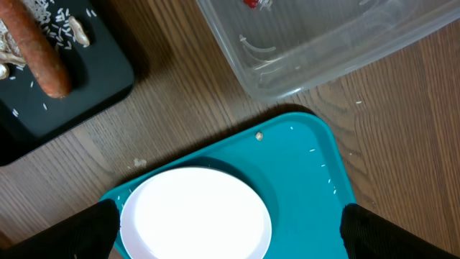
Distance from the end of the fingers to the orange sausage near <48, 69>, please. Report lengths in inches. 9 inches
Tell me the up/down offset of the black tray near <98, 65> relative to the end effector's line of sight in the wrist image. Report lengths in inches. up by 1 inch
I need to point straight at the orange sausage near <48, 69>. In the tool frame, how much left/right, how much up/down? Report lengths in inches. left by 7 inches / up by 1 inch
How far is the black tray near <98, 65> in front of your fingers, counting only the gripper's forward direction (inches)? 7 inches
